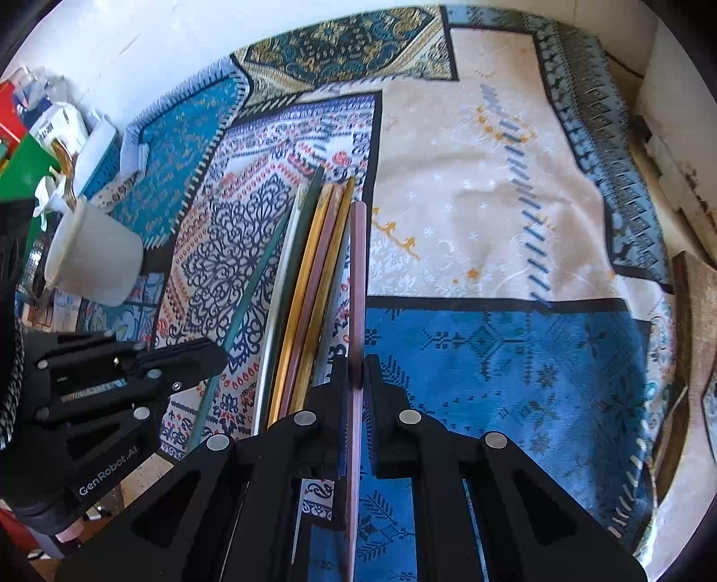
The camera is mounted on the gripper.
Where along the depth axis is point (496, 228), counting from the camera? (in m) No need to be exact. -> Its depth is about 0.14m.
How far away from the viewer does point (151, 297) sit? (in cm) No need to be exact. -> Estimated at 20cm.
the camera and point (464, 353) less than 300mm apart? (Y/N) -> Y
